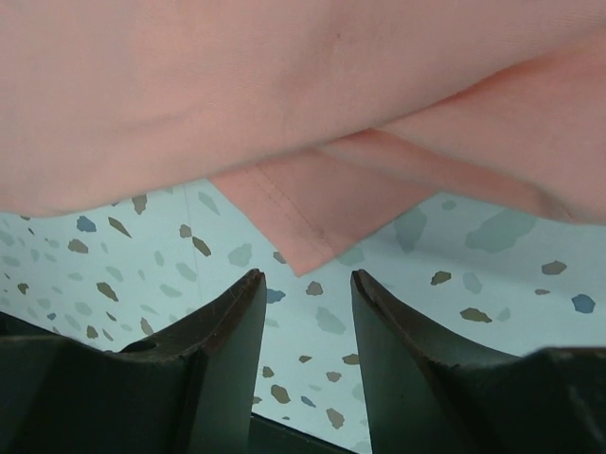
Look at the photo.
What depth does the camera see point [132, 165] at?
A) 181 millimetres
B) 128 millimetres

A)

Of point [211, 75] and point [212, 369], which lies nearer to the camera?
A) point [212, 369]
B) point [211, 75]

A)

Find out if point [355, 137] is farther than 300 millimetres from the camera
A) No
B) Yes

A)

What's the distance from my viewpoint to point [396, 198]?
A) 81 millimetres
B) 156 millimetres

B)

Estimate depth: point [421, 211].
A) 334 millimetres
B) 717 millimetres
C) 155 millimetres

C)

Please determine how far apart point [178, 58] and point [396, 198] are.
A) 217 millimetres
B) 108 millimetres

B)

